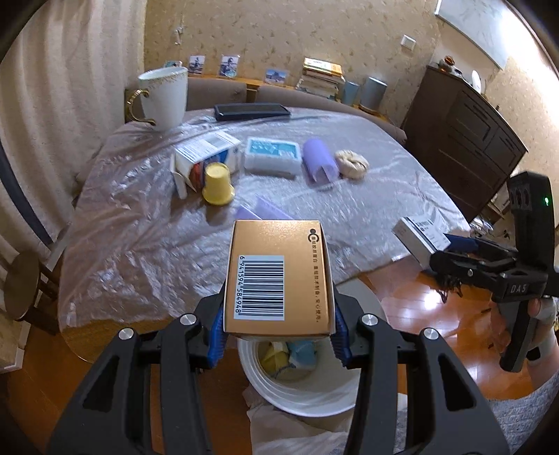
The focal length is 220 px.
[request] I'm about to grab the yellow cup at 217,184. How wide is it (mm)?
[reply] 29 mm
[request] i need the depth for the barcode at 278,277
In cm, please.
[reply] 8.2 cm
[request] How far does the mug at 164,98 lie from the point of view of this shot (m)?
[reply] 0.269 m
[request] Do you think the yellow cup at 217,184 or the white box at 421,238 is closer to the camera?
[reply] the white box
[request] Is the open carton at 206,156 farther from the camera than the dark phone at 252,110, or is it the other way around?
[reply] the dark phone
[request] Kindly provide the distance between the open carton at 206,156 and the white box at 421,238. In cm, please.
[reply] 23.3 cm
